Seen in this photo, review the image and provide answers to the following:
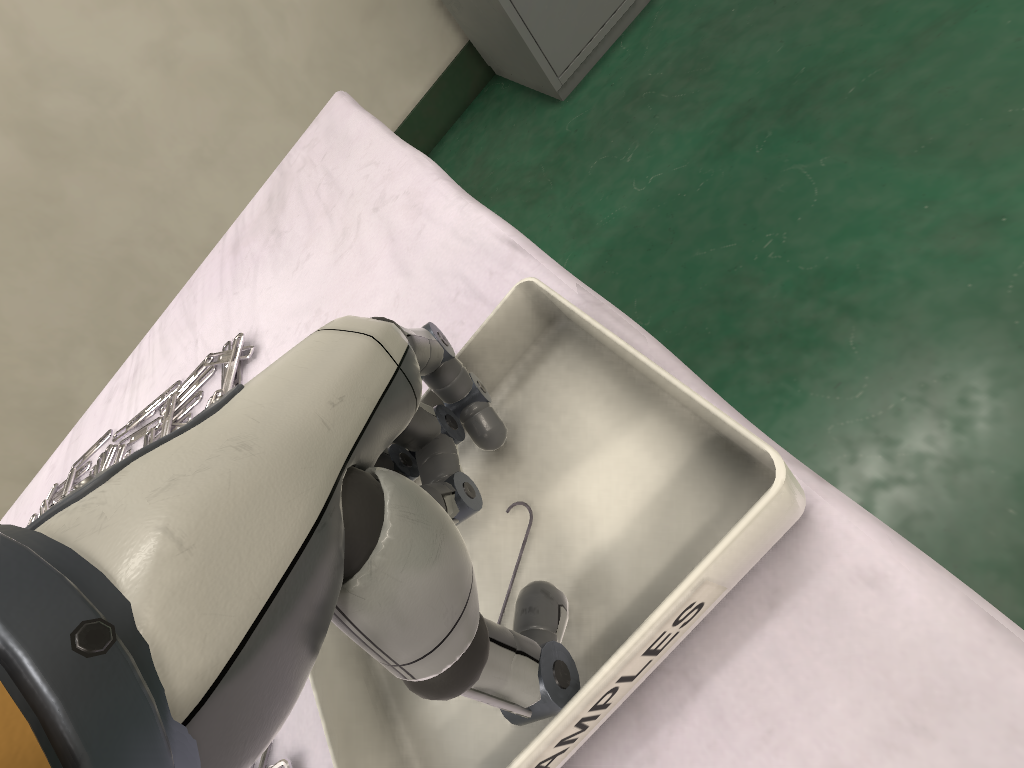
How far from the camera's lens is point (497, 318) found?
20.5 cm

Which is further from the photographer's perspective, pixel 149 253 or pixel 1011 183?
pixel 149 253

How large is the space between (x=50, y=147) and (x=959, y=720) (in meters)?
1.991

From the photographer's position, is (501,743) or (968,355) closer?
(501,743)

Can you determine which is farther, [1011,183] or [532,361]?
[1011,183]

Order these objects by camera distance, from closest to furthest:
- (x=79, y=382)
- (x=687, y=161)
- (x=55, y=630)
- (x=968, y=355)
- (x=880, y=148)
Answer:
(x=55, y=630) → (x=968, y=355) → (x=880, y=148) → (x=687, y=161) → (x=79, y=382)

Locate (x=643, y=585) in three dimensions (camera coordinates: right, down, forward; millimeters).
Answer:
(41, 62, 161)

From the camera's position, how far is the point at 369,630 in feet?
0.324

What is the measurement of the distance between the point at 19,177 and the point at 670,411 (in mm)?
1938

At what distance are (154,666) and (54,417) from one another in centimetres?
233.8

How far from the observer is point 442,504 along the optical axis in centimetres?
15.2

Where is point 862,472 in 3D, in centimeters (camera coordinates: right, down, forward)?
(50.8, 12.8, 75.6)

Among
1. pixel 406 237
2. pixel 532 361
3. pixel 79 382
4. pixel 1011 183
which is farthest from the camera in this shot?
pixel 79 382

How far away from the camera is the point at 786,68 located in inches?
43.97

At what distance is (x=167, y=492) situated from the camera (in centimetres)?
7.1

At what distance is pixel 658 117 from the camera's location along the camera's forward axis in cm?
128.2

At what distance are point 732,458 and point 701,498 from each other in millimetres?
16

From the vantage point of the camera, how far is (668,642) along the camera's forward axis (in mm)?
141

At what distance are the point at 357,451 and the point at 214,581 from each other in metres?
0.037

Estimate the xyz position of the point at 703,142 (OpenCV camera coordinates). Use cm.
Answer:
(42.9, -54.1, 116.9)

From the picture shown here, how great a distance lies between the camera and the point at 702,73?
125.4 centimetres

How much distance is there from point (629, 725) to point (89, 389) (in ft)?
7.349

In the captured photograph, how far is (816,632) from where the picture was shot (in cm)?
13.6
